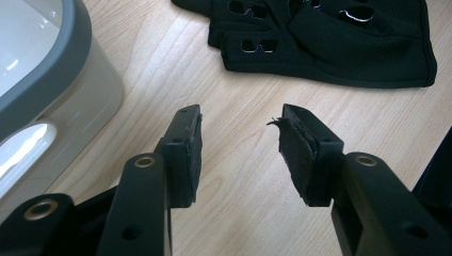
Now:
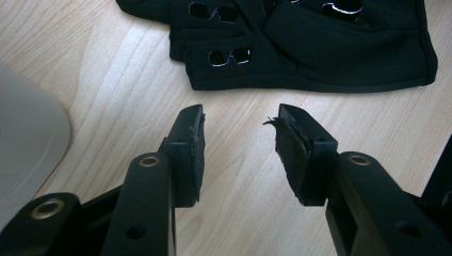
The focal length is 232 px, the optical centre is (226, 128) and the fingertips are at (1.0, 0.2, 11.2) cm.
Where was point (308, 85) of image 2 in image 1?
[322, 77]
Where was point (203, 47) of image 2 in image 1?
[237, 36]
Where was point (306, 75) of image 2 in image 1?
[321, 67]
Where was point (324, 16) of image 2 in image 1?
[340, 20]
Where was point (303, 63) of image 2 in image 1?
[319, 57]
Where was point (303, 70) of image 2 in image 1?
[319, 63]
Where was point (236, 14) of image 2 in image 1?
[266, 12]
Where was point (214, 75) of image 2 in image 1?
[245, 60]
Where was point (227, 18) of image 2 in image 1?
[258, 15]
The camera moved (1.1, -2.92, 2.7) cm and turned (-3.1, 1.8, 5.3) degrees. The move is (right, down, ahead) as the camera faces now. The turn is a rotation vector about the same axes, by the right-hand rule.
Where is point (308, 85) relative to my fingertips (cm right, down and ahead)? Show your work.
Match in image 1: (322, 77)
Lens distortion: small
With the camera's turn undone = (322, 77) rotated by (3.1, -1.8, -5.3) degrees = (309, 56)
Disparity in y = 56 - 85 = -29 px
Pixels from centre = 56 - 128 = -72 px
Depth = (focal length × move down - pixels from centre × move ahead) / disparity = (232 × (-2.92) - (-72) × 2.7) / (-29) = (-677.44 - (-194.4)) / (-29) = -483.04 / (-29) = 16.7 cm
Right of the camera = (x - centre x) × depth / focal length = (308 - 226) × 16.7 / 232 = 5.9 cm
Down from the camera = (y - centre y) × depth / focal length = (85 - 128) × 16.7 / 232 = -3.1 cm
Offset = (right, down, depth) - fingertips = (5.9, -3.1, 16.7) - (1.0, 0.2, 11.2) = (4.9, -3.3, 5.5) cm
Between the fingers? no
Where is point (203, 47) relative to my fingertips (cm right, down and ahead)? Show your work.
Match in image 1: (237, 36)
Lens distortion: small
With the camera's turn undone = (237, 36) rotated by (3.1, -1.8, -5.3) degrees = (221, 21)
Disparity in y = 21 - 47 = -26 px
Pixels from centre = 21 - 128 = -107 px
Depth = (focal length × move down - pixels from centre × move ahead) / disparity = (232 × (-2.92) - (-107) × 2.7) / (-26) = (-677.44 - (-288.9)) / (-26) = -388.54 / (-26) = 14.9 cm
Right of the camera = (x - centre x) × depth / focal length = (203 - 226) × 14.9 / 232 = -1.5 cm
Down from the camera = (y - centre y) × depth / focal length = (47 - 128) × 14.9 / 232 = -5.2 cm
Offset = (right, down, depth) - fingertips = (-1.5, -5.2, 14.9) - (1.0, 0.2, 11.2) = (-2.5, -5.4, 3.7) cm
Between the fingers? no
